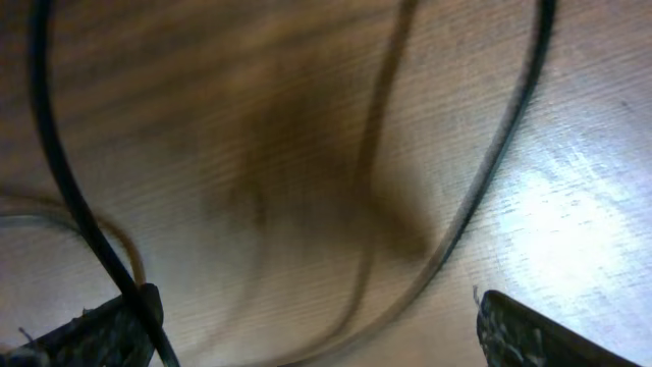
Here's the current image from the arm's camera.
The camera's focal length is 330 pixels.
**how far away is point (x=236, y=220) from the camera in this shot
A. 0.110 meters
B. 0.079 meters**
A.

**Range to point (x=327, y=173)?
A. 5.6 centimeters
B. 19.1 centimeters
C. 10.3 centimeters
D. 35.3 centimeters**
C.

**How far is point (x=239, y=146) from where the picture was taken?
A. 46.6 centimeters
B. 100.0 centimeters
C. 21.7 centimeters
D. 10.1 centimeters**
D.

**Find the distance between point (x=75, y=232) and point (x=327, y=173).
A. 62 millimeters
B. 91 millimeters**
B.

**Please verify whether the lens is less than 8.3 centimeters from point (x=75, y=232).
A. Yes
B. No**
B.

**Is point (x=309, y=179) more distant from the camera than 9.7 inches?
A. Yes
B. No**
B.

